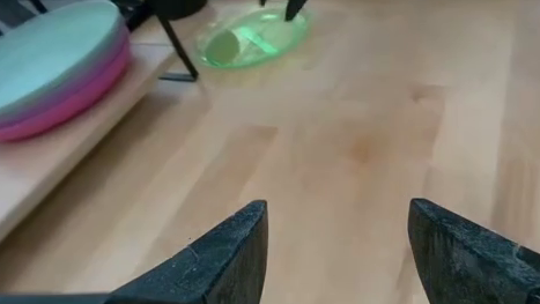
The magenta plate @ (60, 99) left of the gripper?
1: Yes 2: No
1
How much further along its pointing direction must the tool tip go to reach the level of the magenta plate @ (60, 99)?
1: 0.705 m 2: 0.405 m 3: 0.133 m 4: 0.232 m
4
